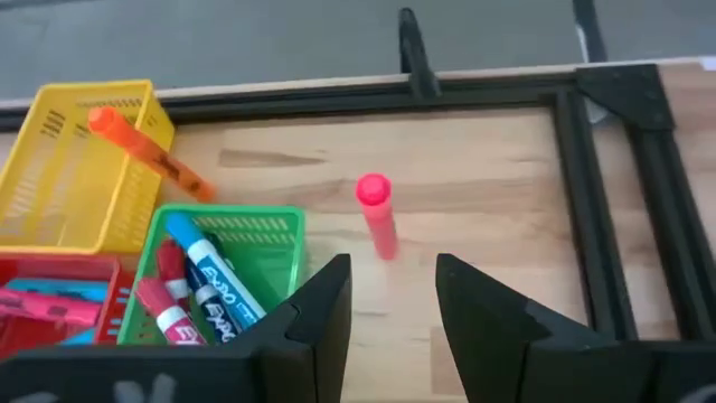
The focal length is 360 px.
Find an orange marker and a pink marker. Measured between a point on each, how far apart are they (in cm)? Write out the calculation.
Orange marker: at (110, 124), depth ≈ 21.8 cm
Pink marker: at (175, 324), depth ≈ 22.6 cm
Offset across the image ≈ 12.9 cm
Depth offset = 22.6 − 21.8 = 0.8 cm
Straight-line distance = √(offset across the image² + depth offset²) = √(12.9² + 0.8²) = 12.9 cm
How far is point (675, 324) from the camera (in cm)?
23.0
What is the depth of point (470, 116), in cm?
31.6
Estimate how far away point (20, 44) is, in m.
1.780
